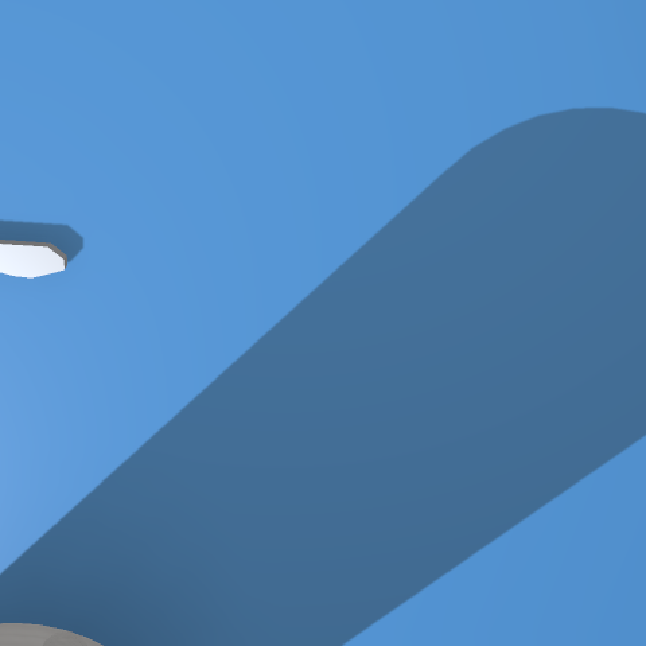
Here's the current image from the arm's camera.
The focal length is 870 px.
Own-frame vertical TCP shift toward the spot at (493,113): up
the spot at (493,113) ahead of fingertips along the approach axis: 8.0 cm
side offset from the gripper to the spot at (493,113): right: 3.6 cm
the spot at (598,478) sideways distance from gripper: right: 6.7 cm
